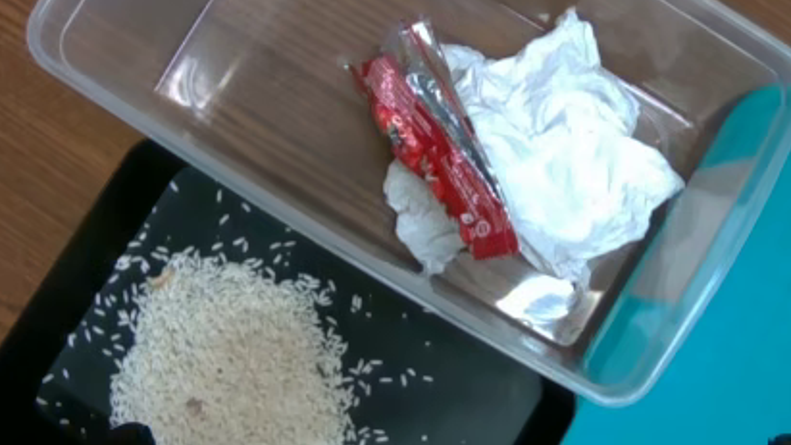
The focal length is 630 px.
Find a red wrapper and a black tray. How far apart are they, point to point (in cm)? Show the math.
Red wrapper: pixel (403, 79), depth ≈ 32.2 cm
Black tray: pixel (491, 413), depth ≈ 36.2 cm
Gap across the image ≈ 18.9 cm
Depth gap = 36.2 − 32.2 = 4.0 cm
Distance = √(gap across the image² + depth gap²) = √(18.9² + 4.0²) = 19.3 cm
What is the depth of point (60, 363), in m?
0.349
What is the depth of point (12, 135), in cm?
35.8
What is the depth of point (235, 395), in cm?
35.2
